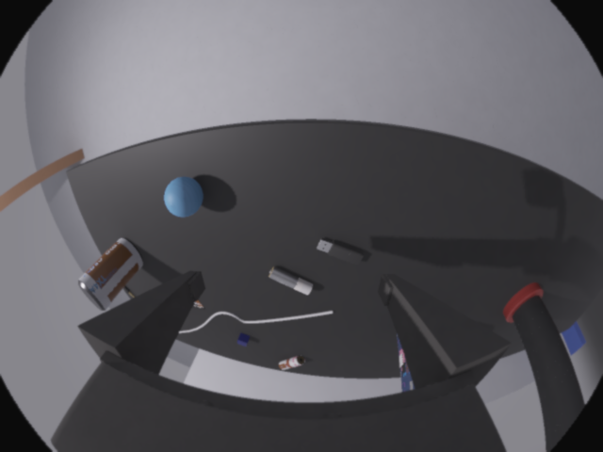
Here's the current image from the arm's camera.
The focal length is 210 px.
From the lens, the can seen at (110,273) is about 22 centimetres away.
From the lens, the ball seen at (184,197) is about 17 centimetres away.
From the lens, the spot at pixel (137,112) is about 80 centimetres away.
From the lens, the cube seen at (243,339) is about 34 centimetres away.
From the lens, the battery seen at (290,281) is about 23 centimetres away.
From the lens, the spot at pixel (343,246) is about 20 centimetres away.
